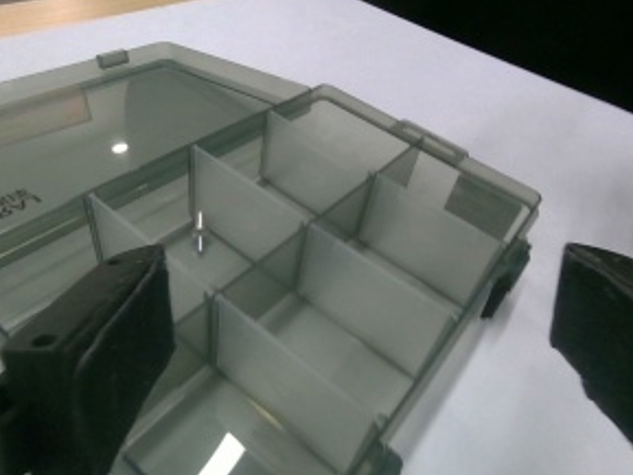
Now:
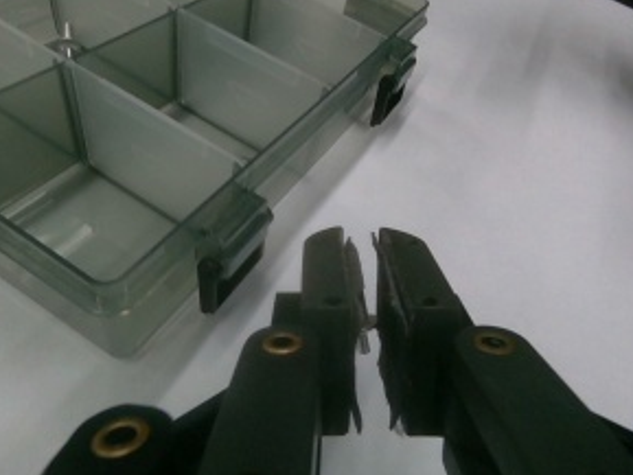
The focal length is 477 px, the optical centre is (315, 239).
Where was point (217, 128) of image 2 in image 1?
[332, 320]
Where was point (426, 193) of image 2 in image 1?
[541, 400]
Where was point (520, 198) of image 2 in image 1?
out of view
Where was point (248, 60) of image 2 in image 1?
[373, 276]
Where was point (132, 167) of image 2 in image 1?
[260, 384]
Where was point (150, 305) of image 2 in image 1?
out of view
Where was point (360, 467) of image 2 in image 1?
out of view
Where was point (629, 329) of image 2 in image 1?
out of view
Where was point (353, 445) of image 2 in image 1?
out of view
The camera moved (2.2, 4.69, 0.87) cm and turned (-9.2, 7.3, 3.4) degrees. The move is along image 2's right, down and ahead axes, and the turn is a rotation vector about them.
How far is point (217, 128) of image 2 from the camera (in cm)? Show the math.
Same point in image 1: (332, 320)
Lens distortion: small
Corrected for the turn = (332, 320) rotated by (9.2, -7.3, -3.4) degrees = (274, 243)
Disparity in y = 243 − 128 = 115 px
Pixels from centre = 243 − 239 = 4 px
Depth = (focal length × move down − pixels from centre × move ahead) ÷ disparity = (477 × 4.69 − 4 × 0.87) ÷ 115 = (2237.13 − 3.48) ÷ 115 = 2233.65 ÷ 115 = 19.4 cm
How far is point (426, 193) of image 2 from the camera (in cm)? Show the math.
Same point in image 1: (541, 400)
Lens distortion: small
Corrected for the turn = (541, 400) rotated by (9.2, -7.3, -3.4) degrees = (470, 302)
Disparity in y = 302 − 193 = 109 px
Pixels from centre = 302 − 239 = 63 px
Depth = (focal length × move down − pixels from centre × move ahead) ÷ disparity = (477 × 4.69 − 63 × 0.87) ÷ 109 = (2237.13 − 54.81) ÷ 109 = 2182.32 ÷ 109 = 20.0 cm
